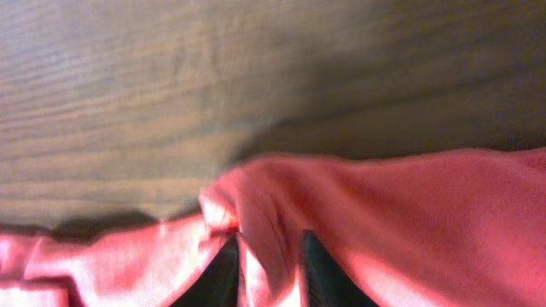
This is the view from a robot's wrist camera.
[INFO] lateral move to align with the wrinkled red cloth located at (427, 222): Right by 3 in
[INFO] fingertips to the wrinkled red cloth along approach axis: 1 in
